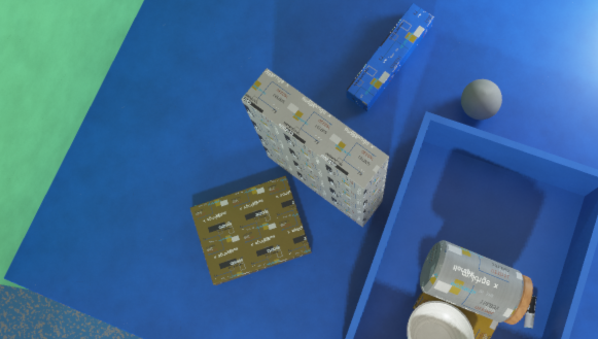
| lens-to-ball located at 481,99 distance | 116.9 centimetres. |
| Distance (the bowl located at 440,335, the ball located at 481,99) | 38.0 centimetres. |
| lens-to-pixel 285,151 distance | 107.8 centimetres. |
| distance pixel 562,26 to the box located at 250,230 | 63.9 centimetres. |
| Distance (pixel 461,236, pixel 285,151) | 33.0 centimetres. |
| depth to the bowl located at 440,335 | 107.8 centimetres. |
